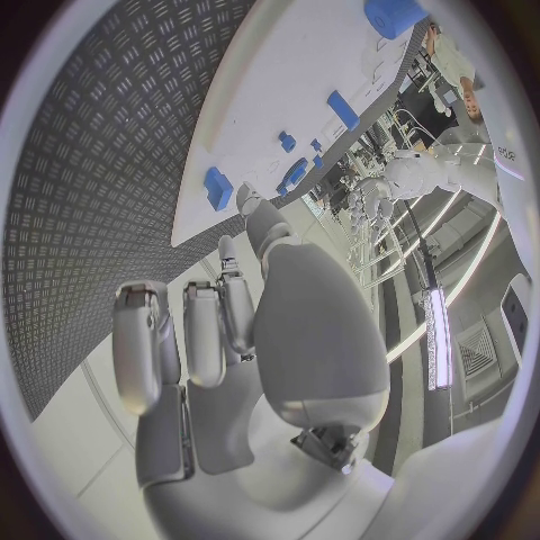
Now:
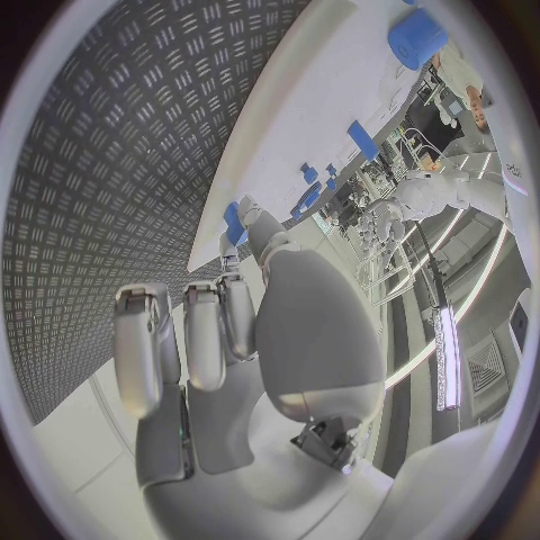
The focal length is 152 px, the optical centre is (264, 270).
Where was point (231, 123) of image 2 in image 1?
[203, 91]
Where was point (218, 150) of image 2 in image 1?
[193, 117]
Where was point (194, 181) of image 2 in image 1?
[170, 149]
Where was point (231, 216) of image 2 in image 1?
[210, 181]
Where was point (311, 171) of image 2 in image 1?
[288, 139]
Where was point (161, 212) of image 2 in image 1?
[140, 179]
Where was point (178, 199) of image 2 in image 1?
[156, 167]
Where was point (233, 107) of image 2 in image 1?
[204, 76]
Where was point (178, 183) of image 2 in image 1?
[155, 151]
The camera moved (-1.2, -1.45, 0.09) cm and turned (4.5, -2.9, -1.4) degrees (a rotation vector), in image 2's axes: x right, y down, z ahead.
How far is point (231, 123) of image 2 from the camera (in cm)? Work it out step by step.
In image 1: (203, 91)
Lens distortion: too large to triangulate
Estimated depth ≈ 7.0 cm
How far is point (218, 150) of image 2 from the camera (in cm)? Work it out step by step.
In image 1: (193, 117)
Lens distortion: too large to triangulate
Estimated depth ≈ 8.0 cm
